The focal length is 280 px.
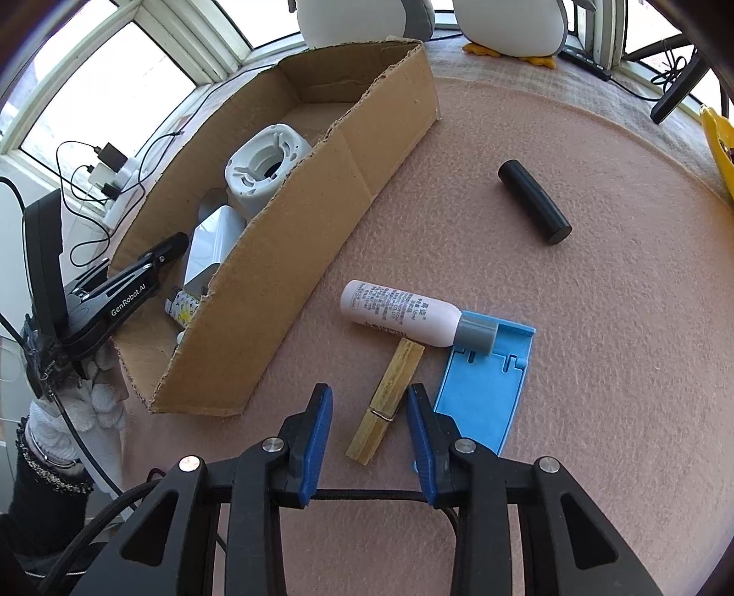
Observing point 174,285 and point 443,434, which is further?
point 174,285

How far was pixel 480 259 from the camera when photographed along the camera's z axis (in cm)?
13.3

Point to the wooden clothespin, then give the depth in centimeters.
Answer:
(383, 406), 12.1 centimeters

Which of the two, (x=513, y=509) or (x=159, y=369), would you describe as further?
(x=159, y=369)

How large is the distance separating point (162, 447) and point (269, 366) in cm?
13.8

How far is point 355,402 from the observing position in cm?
13.4

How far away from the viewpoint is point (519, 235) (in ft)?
0.425

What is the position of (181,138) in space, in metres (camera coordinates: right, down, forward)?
(-0.339, -0.328, 0.351)

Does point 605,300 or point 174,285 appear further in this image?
point 174,285

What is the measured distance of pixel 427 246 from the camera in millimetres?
144

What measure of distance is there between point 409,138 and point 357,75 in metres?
0.094

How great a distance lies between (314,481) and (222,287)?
3.04 inches

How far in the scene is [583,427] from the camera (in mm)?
96

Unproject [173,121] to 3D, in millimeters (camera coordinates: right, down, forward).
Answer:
(-431, -435, 396)

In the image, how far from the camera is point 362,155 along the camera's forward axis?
4.93 inches

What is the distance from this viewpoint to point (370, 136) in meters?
0.121

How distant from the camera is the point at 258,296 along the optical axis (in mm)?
118

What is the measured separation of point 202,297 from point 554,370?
6.02 inches
